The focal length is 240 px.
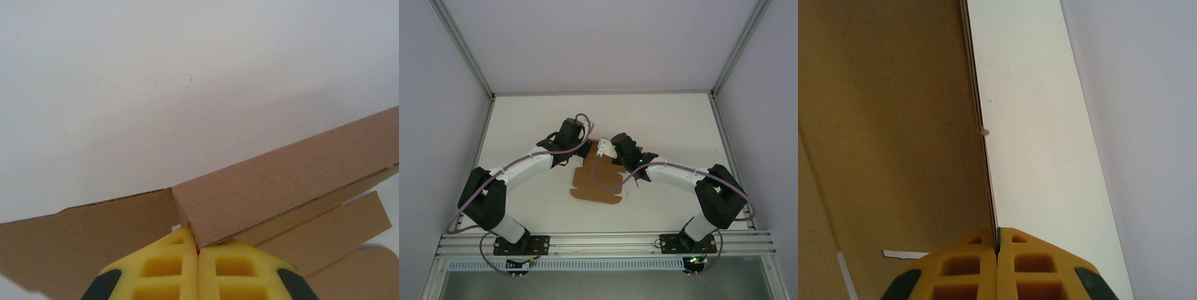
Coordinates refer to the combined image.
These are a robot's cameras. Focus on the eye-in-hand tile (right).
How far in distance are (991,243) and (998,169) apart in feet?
0.59

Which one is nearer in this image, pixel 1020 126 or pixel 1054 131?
pixel 1020 126

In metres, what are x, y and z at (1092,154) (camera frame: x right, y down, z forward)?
(0.173, 0.009, 0.444)

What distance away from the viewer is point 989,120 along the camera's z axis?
0.823ft

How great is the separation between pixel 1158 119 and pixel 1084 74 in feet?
0.49

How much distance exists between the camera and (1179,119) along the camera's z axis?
393 mm

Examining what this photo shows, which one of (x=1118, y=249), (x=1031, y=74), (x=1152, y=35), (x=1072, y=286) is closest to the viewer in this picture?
(x=1072, y=286)

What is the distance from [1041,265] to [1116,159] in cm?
46.8

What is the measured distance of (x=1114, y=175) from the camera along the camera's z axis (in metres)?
0.50

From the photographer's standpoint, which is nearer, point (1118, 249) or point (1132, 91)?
point (1132, 91)

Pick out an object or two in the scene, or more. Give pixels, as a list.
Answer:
- paper box (891,125)

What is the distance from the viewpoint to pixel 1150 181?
455 mm

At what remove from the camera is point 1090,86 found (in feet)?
1.52

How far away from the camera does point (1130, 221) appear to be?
50.9 centimetres

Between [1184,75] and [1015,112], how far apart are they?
11.36 inches

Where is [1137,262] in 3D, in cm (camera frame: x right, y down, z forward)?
(30.3, 24.6, 52.7)

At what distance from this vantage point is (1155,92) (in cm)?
40.1

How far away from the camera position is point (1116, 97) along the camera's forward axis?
442 millimetres
